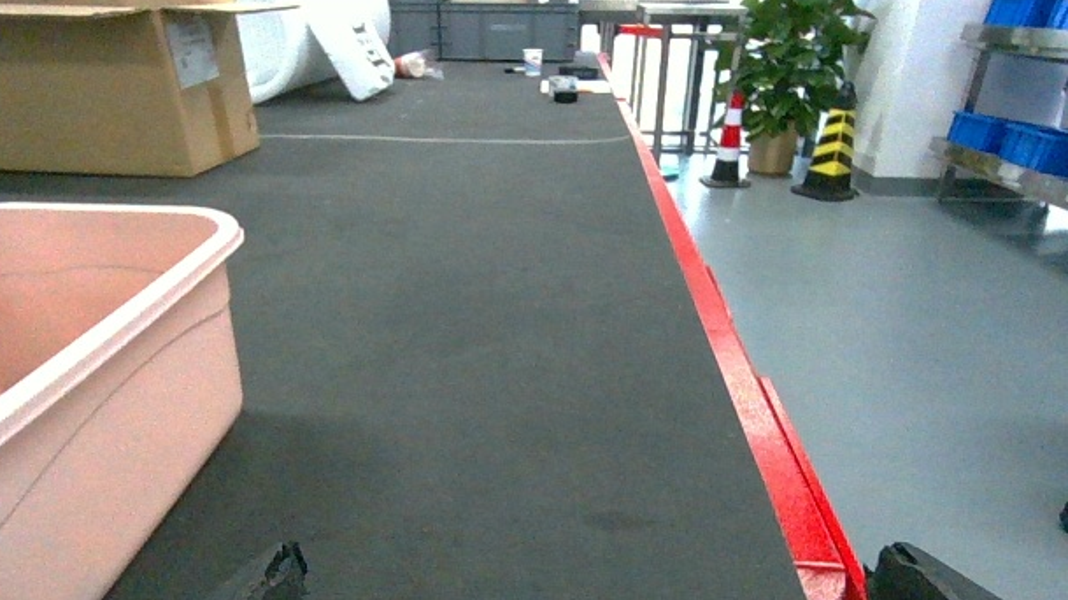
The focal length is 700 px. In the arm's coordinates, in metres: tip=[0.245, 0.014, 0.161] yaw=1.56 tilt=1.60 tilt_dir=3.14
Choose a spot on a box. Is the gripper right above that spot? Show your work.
Box: at (106, 372)
Where the gripper would land: below the image
Gap right in the image ≈ -0.205 m
Gap up in the image ≈ 0.212 m
Image right, in the arm's axes = (cos(yaw), sin(yaw)) = (cos(1.56), sin(1.56)) = (0.011, 1.000)
Image up, in the arm's axes = (-sin(yaw), cos(yaw)) = (-1.000, 0.011)
Move = gap right × image right + gap up × image up = -0.205 × (0.011, 1.000) + 0.212 × (-1.000, 0.011) = (-0.214, -0.203) m
New position = tip + move = (0.245, 0.014) + (-0.214, -0.203) = (0.031, -0.189) m
Length of the move = √((-0.214)² + (-0.203)²) = 0.295 m
Lined up (within 0.02 m)? 0.295 ≥ 0.02, so no
